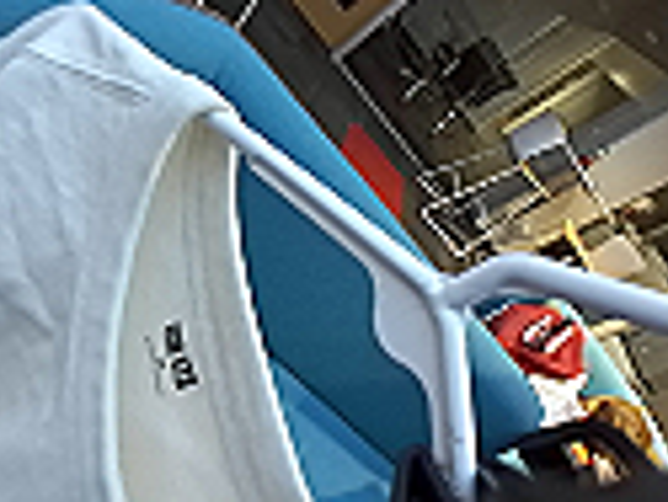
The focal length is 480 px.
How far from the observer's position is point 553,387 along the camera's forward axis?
5.077ft

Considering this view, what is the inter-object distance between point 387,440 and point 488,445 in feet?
0.662

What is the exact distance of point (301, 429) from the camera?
862 millimetres

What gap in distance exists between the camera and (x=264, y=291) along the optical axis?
0.839 m

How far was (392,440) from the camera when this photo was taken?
955mm

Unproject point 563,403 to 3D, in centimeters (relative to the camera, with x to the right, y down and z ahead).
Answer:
(75.7, 50.2, 153.2)

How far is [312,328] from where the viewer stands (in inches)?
33.90

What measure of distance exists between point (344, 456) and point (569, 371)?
0.993 meters

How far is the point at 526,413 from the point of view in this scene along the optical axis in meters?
0.920

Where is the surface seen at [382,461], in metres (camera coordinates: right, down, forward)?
(0.099, 0.433, 0.966)

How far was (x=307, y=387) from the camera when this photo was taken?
0.918m

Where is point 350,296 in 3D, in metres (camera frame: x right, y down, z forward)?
(0.028, 0.079, 0.824)

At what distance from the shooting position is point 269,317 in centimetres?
86.1

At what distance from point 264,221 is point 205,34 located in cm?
28.1

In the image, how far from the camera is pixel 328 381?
91.0 centimetres

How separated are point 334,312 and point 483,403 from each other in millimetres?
338

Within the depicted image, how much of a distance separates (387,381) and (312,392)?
0.147 metres

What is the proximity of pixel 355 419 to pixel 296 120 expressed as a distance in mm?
580
